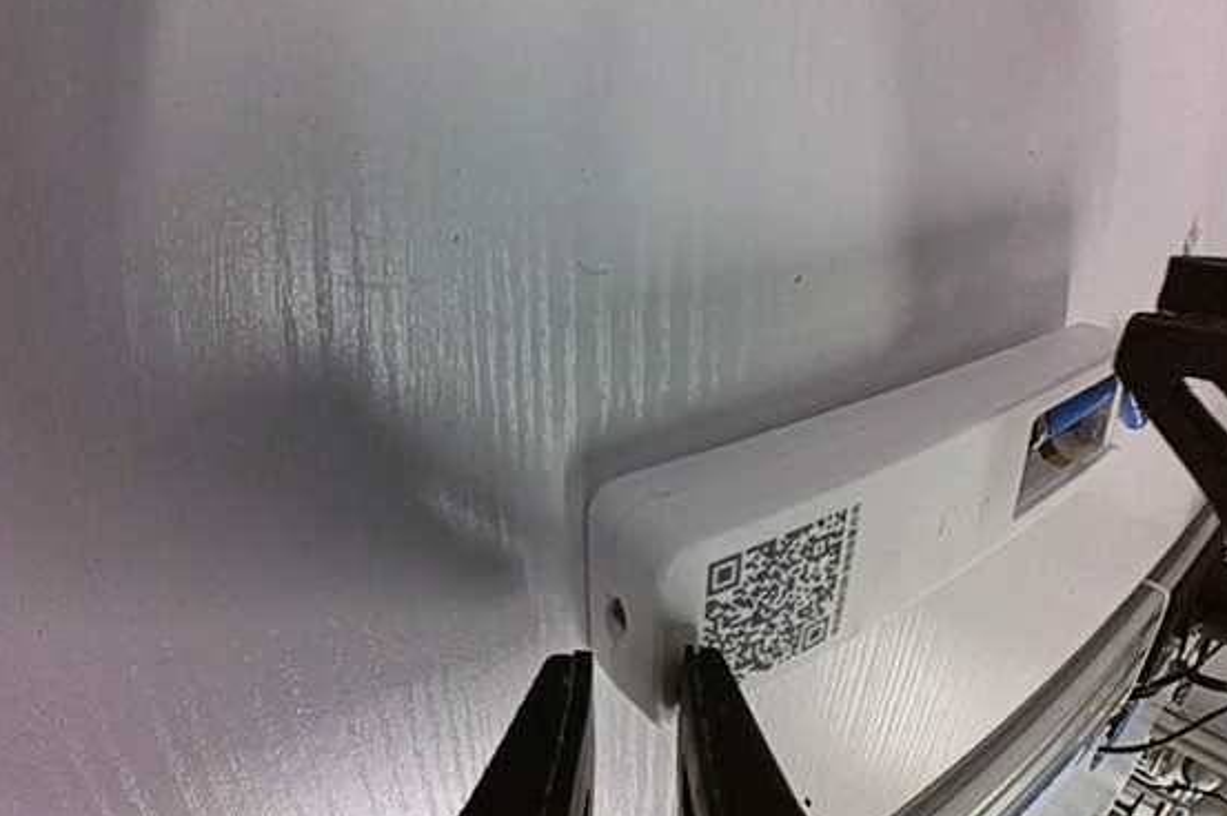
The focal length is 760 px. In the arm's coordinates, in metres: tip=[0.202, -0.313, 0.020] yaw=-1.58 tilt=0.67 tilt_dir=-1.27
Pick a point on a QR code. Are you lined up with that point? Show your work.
QR code: pixel (777, 593)
Spot straight below the gripper: (629, 687)
Error right in the picture ~ 0.021 m
Error up in the picture ~ 0.011 m
Picture right, in the arm's axes = (cos(yaw), sin(yaw)) = (cos(-1.58), sin(-1.58)) = (-0.009, -1.000)
Picture up, in the arm's axes = (-sin(yaw), cos(yaw)) = (1.000, -0.009)
Move = error right * picture right + error up * picture up = 0.021 * (-0.009, -1.000) + 0.011 * (1.000, -0.009) = (0.011, -0.021) m
New position = tip + move = (0.202, -0.313) + (0.011, -0.021) = (0.213, -0.334) m
Distance to move = sqrt(0.011**2 + (-0.021)**2) = 0.024 m
Lined up (within 0.02 m)? 0.024 >= 0.02, so no
